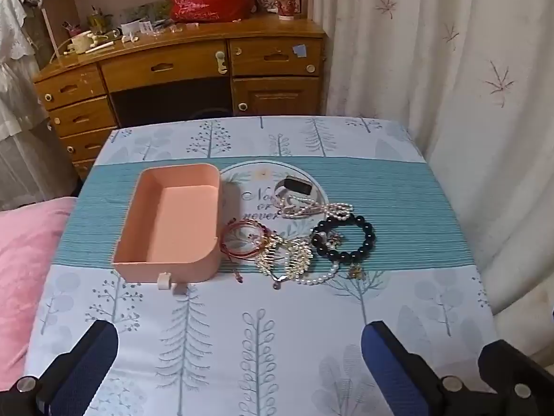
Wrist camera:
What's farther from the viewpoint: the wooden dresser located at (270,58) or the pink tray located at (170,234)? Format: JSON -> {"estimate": "wooden dresser"}
